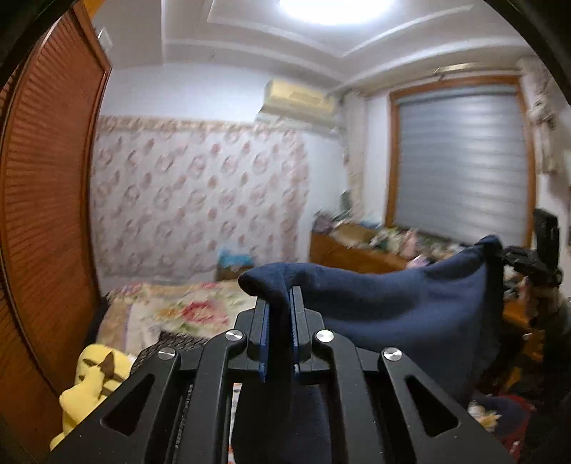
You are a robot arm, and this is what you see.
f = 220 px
- the spot at pixel <326, 308> depth estimate: 0.14 metres
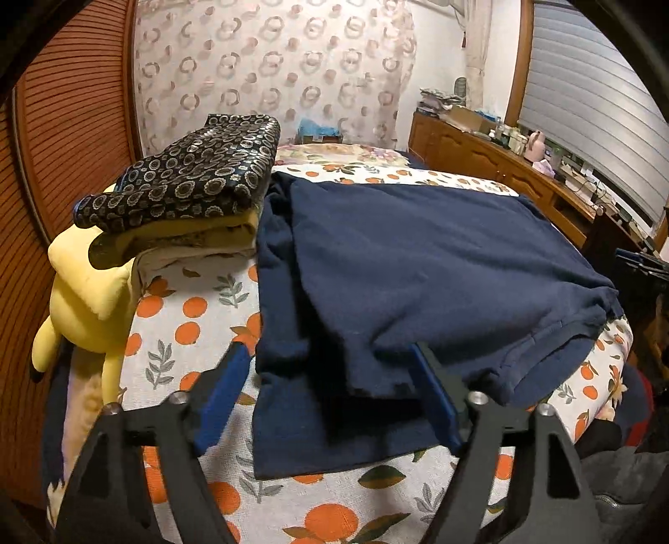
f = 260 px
- the spot at pixel <245, 187> depth estimate: 0.17 metres
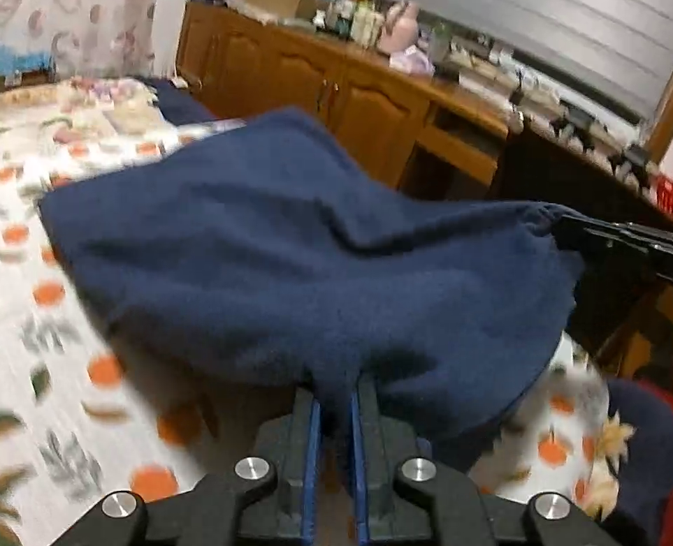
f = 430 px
- the spot at pixel <91, 24> depth estimate: 1.47 metres
